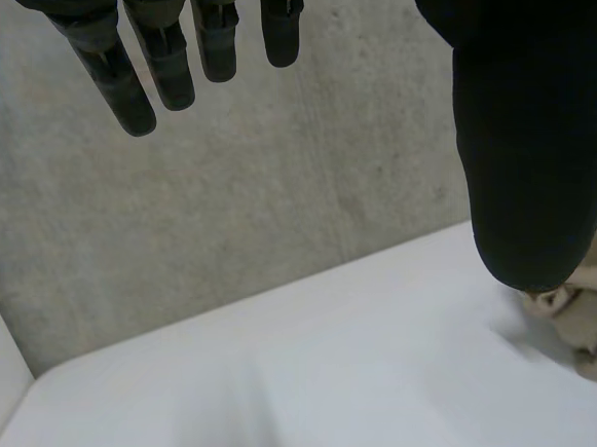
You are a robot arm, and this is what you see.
3D dist the surface at (532, 379) to the surface at (288, 256):
43.0 cm
farther one between the surface at (417, 171) and the surface at (532, 379):
the surface at (417, 171)
camera-to-surface at (288, 256) distance:
72.5 cm
distance to the surface at (316, 259) minus distance to the surface at (470, 368):
32.8 cm
sensor-to-surface at (56, 438) distance:
47.4 cm
